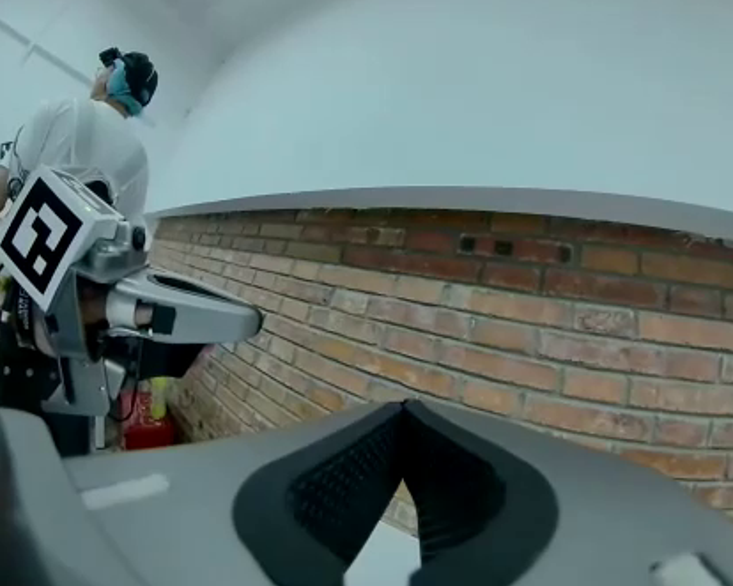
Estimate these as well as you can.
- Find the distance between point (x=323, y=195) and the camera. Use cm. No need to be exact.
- Point (x=323, y=195) sits about 63 cm away.
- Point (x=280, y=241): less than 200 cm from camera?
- yes
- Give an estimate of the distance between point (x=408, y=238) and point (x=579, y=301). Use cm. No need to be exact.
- Around 39 cm, point to point.
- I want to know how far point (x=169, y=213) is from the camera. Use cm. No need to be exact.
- 143 cm.
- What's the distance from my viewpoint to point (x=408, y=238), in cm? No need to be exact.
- 61 cm from the camera.
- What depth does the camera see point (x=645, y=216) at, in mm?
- Around 284 mm.
